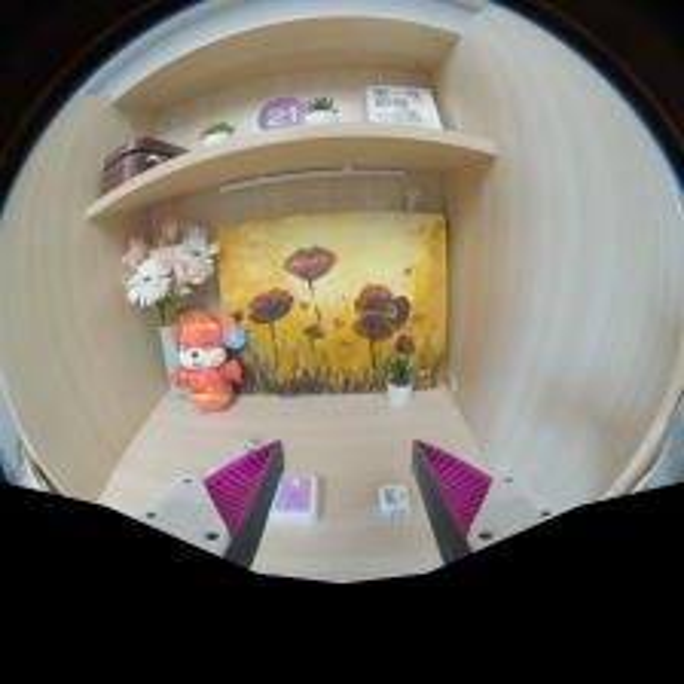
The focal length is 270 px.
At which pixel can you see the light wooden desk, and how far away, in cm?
[337,429], 50.9 cm

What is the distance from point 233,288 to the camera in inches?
21.57

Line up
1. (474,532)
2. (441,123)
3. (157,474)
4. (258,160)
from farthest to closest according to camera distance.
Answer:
(441,123), (157,474), (258,160), (474,532)

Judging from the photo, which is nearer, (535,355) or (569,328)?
(569,328)

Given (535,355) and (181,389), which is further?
(181,389)

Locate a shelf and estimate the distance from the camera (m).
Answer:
(291, 154), 0.340 m

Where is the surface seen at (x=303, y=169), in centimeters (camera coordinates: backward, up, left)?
(-46.8, 35.6, 8.1)

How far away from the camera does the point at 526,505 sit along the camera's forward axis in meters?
0.07

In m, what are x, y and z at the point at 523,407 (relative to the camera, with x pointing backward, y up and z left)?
(-0.299, -0.092, -0.251)

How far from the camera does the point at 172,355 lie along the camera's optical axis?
1.743ft

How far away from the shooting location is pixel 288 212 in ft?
1.76

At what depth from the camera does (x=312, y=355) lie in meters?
0.58

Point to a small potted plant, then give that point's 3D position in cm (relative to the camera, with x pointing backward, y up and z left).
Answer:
(398, 374), at (-55.9, -7.0, -11.9)

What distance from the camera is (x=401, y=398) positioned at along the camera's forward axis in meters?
0.55

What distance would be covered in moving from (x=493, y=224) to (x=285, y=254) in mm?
403

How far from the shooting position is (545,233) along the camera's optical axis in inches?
8.94

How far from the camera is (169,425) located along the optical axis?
50.8 cm

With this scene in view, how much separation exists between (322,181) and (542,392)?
1.869 ft

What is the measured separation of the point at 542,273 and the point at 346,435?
1.408ft

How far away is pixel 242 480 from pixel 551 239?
35.9 cm
